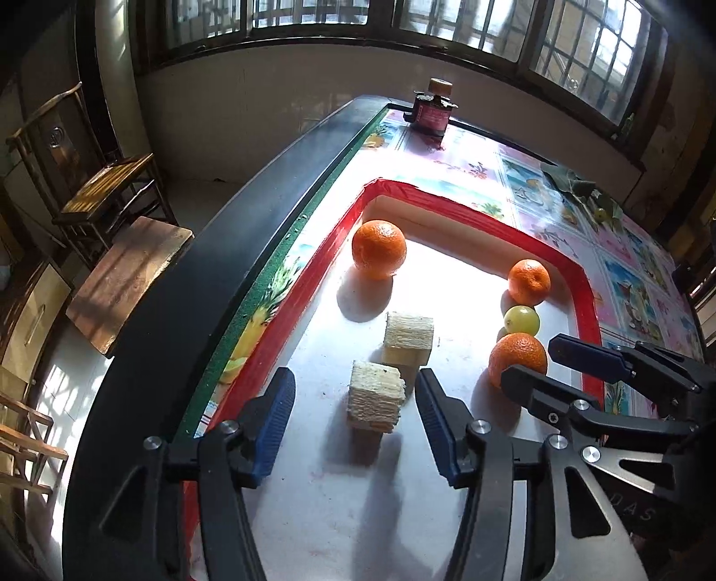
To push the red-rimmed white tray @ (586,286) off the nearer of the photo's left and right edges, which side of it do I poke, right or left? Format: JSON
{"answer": "left"}
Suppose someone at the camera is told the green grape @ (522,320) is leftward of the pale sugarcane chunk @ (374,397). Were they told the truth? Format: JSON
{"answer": "no"}
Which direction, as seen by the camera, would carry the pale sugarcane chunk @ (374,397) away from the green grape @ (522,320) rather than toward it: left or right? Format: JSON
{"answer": "left"}
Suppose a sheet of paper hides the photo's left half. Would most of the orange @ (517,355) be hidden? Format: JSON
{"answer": "no"}
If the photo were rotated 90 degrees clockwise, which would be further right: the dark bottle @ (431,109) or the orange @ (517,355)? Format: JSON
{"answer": "the dark bottle"}
